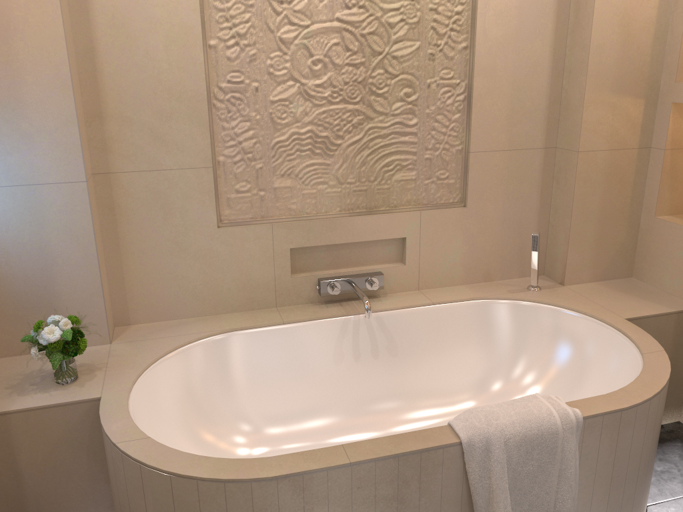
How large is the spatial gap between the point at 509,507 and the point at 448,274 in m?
1.23

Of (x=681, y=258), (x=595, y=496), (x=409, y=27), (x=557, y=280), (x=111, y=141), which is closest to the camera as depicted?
(x=595, y=496)

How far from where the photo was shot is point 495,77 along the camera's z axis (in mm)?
2437

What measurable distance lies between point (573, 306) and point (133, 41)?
1.96m

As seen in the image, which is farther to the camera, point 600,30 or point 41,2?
point 600,30

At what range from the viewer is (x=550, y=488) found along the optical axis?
5.44 ft

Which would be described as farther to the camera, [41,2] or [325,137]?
[325,137]

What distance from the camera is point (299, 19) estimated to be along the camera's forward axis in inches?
86.0

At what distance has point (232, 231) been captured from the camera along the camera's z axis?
91.3 inches

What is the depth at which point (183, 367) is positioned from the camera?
2148mm

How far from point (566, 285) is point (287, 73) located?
1532mm

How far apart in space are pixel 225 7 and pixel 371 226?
3.30ft

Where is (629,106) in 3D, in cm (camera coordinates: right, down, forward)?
(121, -63, 248)

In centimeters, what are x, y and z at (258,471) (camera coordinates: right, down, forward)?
(-21, 54, 147)

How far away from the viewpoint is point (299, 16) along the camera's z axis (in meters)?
2.18

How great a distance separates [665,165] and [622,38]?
57 cm

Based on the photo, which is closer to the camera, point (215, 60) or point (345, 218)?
point (215, 60)

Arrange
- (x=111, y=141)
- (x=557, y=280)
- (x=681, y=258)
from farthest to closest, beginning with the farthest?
(x=557, y=280) → (x=681, y=258) → (x=111, y=141)

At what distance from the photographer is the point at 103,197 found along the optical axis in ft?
7.06

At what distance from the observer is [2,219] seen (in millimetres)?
1940

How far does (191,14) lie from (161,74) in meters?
0.23

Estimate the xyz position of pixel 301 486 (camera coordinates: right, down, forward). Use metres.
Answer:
(-0.10, 0.58, 1.48)

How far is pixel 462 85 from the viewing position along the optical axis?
2.44m
